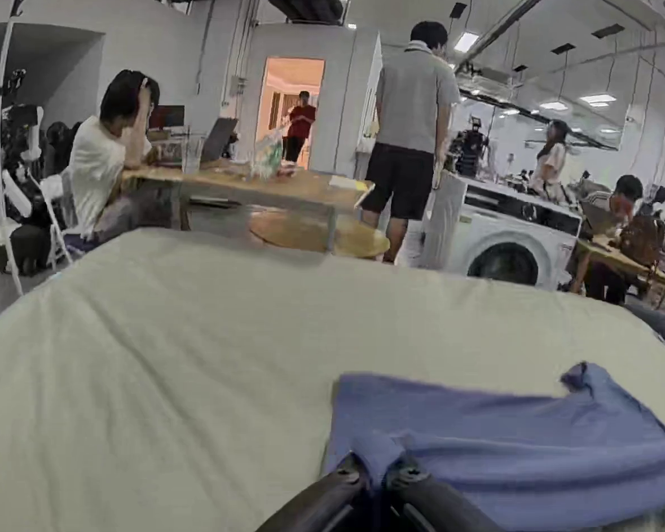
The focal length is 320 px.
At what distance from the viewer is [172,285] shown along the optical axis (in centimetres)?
67.7

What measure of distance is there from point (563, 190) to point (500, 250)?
59.6cm

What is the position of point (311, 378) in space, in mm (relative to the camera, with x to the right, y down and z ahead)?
(-35, 170, 466)

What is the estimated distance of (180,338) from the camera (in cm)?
50.9

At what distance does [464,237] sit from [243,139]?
5634mm

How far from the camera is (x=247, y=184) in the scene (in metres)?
1.041

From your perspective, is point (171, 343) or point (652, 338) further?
point (652, 338)

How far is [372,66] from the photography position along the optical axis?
5337 millimetres

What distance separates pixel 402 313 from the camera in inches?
27.59

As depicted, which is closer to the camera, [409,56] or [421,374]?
[421,374]

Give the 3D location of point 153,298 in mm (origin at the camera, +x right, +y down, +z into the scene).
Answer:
(-381, 56, 617)

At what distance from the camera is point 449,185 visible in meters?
1.381

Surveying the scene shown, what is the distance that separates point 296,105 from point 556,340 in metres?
6.104

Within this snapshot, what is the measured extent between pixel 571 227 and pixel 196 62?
20.285ft

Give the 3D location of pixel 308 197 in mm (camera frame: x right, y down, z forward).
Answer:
(-77, -218, 1008)

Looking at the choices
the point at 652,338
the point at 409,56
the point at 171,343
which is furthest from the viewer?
the point at 409,56

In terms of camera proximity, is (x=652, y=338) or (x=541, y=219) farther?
(x=541, y=219)

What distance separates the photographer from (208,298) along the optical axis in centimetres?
65.0

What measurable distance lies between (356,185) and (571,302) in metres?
0.938

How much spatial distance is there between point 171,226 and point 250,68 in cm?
539.9

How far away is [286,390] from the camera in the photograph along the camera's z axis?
1.429ft

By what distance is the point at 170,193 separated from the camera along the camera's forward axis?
1.407m

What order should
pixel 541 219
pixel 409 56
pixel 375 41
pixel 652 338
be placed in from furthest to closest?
pixel 375 41 > pixel 409 56 > pixel 541 219 > pixel 652 338
